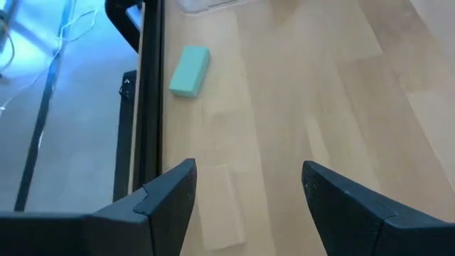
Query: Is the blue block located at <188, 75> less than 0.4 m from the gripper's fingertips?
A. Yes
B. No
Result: A
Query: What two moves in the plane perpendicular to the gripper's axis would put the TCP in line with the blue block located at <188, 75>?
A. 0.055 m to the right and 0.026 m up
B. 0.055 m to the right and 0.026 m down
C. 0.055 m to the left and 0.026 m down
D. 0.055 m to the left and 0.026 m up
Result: D
